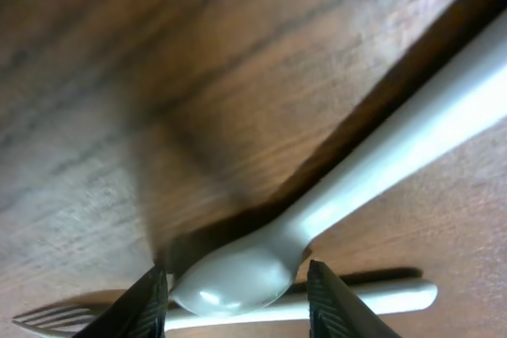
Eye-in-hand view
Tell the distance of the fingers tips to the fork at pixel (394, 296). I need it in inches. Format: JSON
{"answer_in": 2.4}

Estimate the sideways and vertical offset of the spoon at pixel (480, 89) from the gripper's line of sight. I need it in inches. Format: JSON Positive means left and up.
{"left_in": -1.6, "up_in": 2.5}

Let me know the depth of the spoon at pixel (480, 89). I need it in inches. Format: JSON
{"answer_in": 1.9}

